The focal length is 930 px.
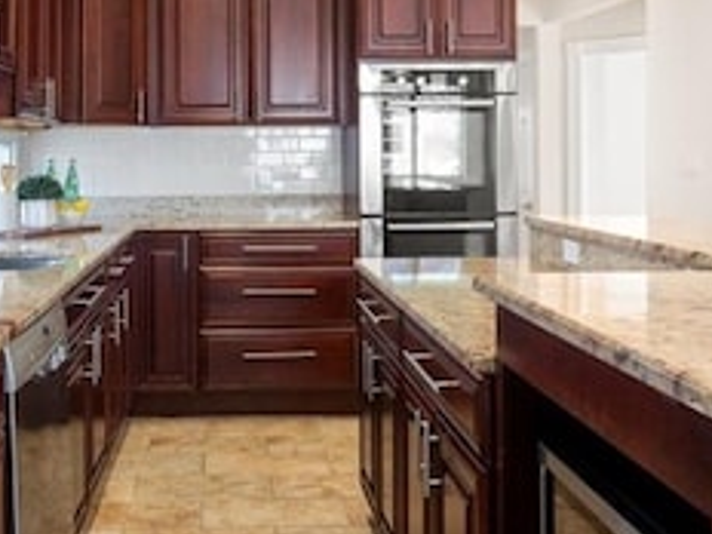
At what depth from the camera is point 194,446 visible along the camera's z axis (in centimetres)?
398

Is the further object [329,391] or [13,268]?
[329,391]

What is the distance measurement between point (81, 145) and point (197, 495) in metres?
2.22

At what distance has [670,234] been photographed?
2668 mm

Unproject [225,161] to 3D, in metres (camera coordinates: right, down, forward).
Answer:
(-0.72, -0.58, 4.94)

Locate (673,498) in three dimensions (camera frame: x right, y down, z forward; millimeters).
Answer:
(383, 279, 1233)

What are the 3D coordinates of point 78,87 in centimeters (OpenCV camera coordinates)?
(-134, -86, 427)

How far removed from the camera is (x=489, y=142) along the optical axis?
4.47m

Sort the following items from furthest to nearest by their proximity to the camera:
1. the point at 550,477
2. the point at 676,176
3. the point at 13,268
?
the point at 676,176
the point at 13,268
the point at 550,477

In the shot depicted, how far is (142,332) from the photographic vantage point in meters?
4.23

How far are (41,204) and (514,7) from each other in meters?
2.42

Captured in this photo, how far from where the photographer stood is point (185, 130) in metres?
4.88

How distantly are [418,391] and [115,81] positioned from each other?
286 centimetres

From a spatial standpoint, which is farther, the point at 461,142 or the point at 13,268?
the point at 461,142

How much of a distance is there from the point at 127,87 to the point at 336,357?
5.42ft

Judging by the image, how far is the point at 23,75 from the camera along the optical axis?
3432 mm

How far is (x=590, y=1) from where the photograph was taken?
6.12 meters

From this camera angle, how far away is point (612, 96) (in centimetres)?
687

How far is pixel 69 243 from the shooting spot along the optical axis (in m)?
3.36

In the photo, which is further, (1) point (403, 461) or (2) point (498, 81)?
(2) point (498, 81)

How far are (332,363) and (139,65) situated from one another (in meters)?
1.73

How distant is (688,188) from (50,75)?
135 inches

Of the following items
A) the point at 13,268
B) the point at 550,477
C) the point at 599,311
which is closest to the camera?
the point at 599,311
